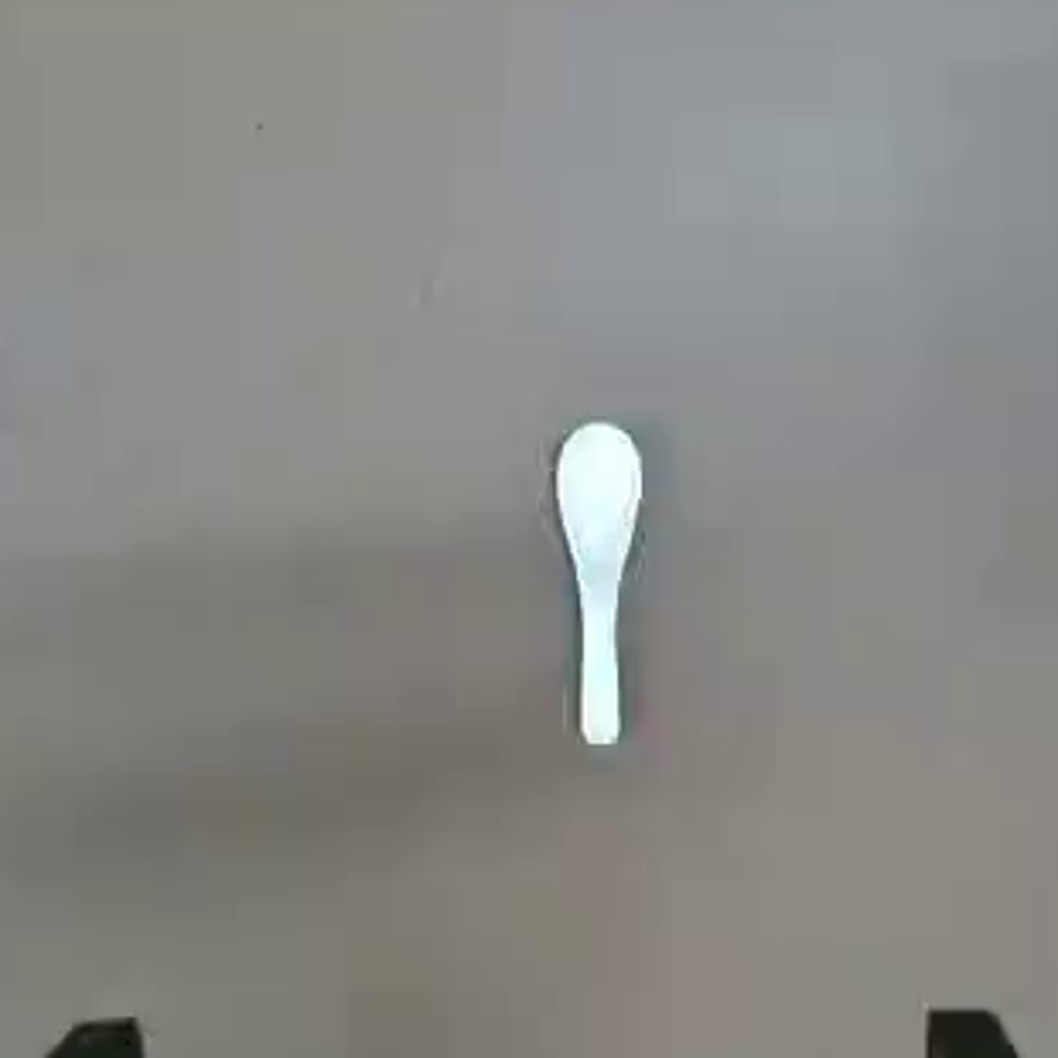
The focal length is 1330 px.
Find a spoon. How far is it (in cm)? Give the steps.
Position in the image: (598, 581)
Edge pixels: (598, 421), (598, 745)
Span in the image = 745 - 421 = 324 px
Actual span ≈ 14.6 cm
Depth = focal length × actual span / span in the image = 1330 × 14.6 / 324 = 59.9 cm
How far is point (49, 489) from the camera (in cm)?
58.5
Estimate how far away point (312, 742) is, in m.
0.605
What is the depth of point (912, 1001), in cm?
62.3
